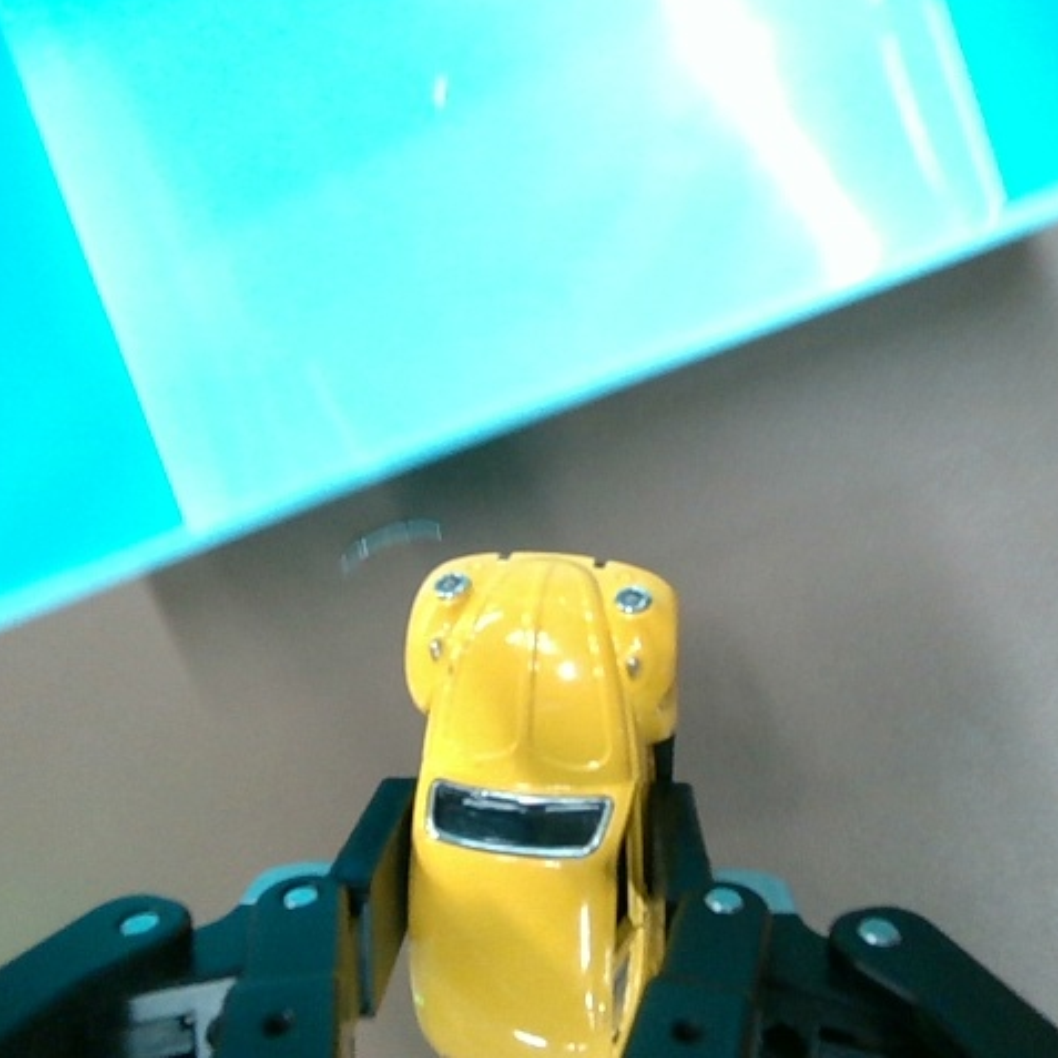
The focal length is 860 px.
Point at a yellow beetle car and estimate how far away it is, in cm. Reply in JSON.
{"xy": [540, 657], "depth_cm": 14.1}
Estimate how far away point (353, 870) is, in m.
0.126
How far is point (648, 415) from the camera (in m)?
0.283
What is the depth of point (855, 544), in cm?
27.4
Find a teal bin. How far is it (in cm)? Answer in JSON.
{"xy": [222, 258], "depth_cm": 30.9}
